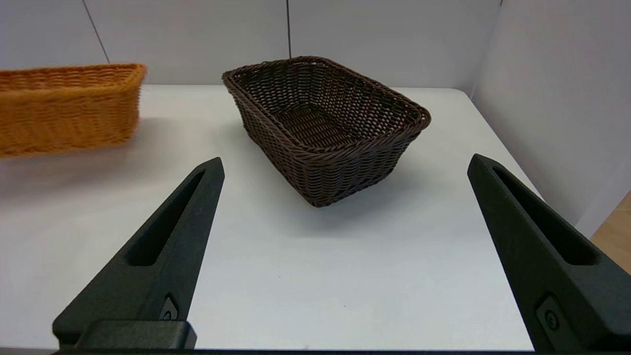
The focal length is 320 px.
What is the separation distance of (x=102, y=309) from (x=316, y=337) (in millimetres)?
225

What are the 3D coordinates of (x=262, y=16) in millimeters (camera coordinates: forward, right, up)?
(594, -102, 308)

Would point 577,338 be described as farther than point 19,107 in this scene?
No

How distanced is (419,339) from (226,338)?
158 mm

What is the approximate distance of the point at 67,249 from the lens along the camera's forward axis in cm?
33.8

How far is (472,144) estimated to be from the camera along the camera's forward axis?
49.1 centimetres

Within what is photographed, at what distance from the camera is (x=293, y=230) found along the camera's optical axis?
0.354 metres

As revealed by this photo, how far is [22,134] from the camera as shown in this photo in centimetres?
40.6

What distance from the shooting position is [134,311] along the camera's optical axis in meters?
0.064

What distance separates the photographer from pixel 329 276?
1.004 feet

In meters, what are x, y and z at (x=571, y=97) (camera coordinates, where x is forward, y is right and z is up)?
(0.397, 0.320, 0.105)

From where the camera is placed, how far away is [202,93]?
0.657 metres

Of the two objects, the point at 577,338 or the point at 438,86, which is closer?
the point at 577,338

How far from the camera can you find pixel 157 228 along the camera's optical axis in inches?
3.41

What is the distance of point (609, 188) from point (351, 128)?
12.89 inches

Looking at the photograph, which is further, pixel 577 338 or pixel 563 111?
pixel 563 111

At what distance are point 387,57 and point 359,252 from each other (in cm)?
45.3

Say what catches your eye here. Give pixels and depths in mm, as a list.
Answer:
- dark brown basket (326, 123): 541 mm
- orange basket (64, 106): 397 mm
